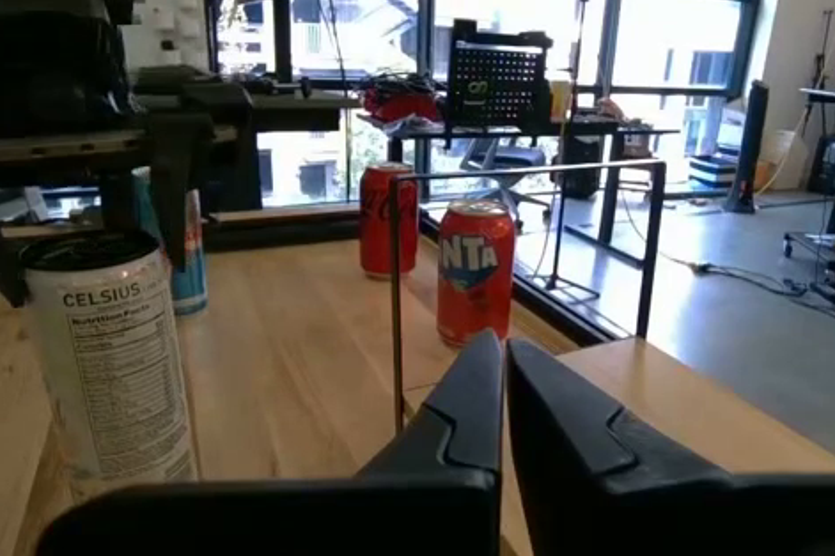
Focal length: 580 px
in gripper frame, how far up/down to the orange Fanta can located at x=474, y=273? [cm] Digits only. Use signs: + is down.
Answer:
12.3
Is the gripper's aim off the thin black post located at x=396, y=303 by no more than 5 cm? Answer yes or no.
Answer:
no
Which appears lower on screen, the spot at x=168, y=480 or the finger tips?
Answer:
the spot at x=168, y=480
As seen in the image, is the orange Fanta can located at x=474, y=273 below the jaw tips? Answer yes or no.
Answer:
no
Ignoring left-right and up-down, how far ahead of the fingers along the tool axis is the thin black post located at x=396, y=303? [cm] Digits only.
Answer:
21.1
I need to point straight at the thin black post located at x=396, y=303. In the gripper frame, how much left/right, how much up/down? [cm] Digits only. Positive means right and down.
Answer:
-4.9, 8.6
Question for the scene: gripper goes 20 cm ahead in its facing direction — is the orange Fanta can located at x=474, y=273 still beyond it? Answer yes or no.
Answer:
yes
